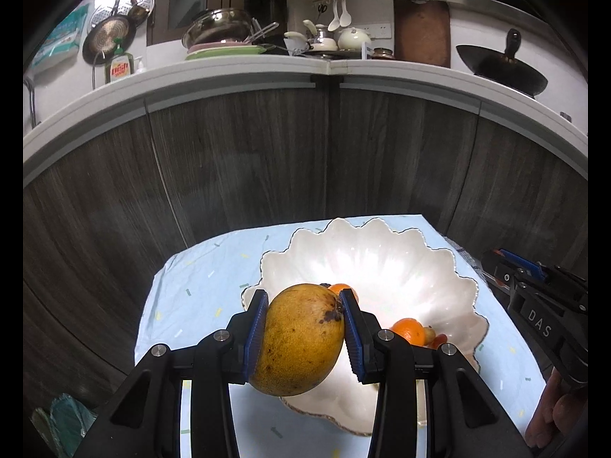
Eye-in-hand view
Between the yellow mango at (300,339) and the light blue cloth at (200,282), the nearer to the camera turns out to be the yellow mango.
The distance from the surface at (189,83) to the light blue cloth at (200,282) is 0.34 m.
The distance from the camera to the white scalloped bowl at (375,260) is 0.31 m.
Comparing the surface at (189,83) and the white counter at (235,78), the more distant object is the white counter at (235,78).
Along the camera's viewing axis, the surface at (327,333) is 0.09 m out.
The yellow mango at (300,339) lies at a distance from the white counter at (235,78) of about 0.44 m.
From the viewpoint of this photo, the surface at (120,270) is 0.31 m away.
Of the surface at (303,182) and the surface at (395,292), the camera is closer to the surface at (395,292).
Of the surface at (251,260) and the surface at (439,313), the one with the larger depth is the surface at (251,260).
